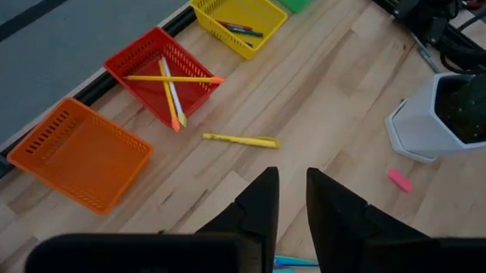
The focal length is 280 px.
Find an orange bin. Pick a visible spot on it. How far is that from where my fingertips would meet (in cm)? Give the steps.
Where the fingertips would meet: at (296, 183), depth ≈ 11.0 cm
Orange bin: at (85, 157), depth ≈ 43.1 cm
Forward = object depth − fingertip depth = 43.1 − 11.0 = 32.1 cm
Right of the fingertips ≈ -30.1 cm
Down from the fingertips ≈ 1.6 cm
Distance = √(forward² + right² + down²) = √(32.1² + (-30.1)² + 1.6²) = 44.0 cm
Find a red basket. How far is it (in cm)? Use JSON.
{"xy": [134, 61], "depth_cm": 47.1}
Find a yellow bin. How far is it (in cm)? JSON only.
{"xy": [229, 3], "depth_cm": 57.4}
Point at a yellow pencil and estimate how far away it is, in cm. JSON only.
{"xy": [161, 64], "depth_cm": 48.9}
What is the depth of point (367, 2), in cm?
66.6
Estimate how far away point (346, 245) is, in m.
0.07
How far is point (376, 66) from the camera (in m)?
0.61
